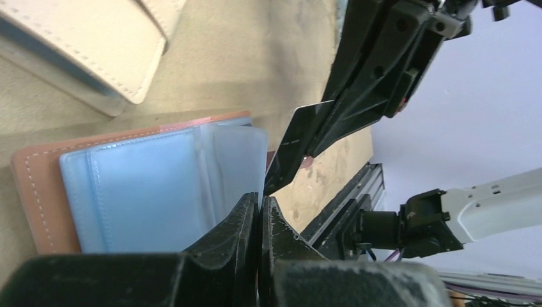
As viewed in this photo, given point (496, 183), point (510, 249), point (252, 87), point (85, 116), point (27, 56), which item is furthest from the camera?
point (510, 249)

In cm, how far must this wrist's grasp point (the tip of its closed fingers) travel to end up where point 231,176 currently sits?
2.5

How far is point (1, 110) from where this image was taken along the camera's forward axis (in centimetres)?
10.3

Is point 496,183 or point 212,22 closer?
point 212,22

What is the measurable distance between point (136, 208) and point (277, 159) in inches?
4.09

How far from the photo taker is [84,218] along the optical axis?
11.4cm

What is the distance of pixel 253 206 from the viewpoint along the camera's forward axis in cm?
11.9

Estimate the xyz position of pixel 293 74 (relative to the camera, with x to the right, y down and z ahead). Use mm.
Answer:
(23, -94, 324)

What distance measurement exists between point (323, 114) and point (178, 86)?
0.11 meters

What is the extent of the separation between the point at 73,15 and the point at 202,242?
0.09 meters

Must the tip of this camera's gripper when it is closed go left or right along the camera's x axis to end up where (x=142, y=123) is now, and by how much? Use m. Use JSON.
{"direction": "left", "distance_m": 0.066}

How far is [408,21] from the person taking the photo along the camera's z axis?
0.564 ft

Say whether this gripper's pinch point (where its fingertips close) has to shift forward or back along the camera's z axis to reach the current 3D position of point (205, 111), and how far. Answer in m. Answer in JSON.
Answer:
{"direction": "forward", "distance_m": 0.047}

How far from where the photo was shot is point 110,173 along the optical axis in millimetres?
123

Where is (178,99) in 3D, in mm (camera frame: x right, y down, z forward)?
(-61, -35, 175)

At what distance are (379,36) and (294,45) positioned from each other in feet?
0.54

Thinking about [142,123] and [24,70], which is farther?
[142,123]

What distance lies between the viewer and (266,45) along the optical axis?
0.27m

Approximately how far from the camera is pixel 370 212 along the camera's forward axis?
18.53 inches

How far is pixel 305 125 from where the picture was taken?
20.5 cm

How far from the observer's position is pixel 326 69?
43.0cm

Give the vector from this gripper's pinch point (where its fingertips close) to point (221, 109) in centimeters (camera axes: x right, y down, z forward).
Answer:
(-3.3, -5.9, 6.2)

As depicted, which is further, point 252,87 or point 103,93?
point 252,87

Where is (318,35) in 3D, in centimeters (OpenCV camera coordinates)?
(6.5, -17.6, 40.7)

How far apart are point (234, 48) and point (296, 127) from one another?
0.293ft

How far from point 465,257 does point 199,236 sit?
743 mm

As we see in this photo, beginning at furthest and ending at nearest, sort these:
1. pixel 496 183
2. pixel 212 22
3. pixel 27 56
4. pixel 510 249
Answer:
pixel 510 249
pixel 496 183
pixel 212 22
pixel 27 56
